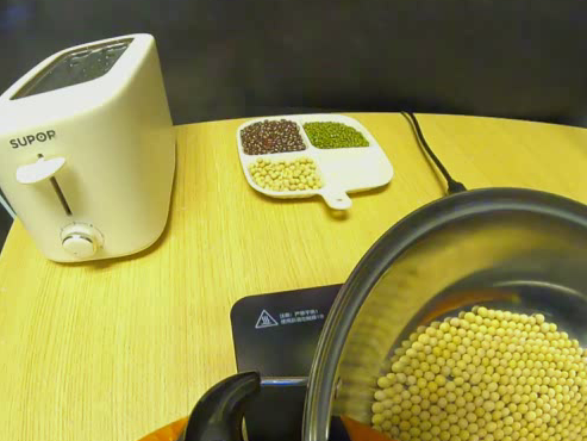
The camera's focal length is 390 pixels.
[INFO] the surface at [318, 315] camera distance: 21.4 centimeters
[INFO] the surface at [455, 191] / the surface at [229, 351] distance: 26.8 centimeters
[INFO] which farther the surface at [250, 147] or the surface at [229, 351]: the surface at [250, 147]
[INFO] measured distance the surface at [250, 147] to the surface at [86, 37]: 25.0 centimeters
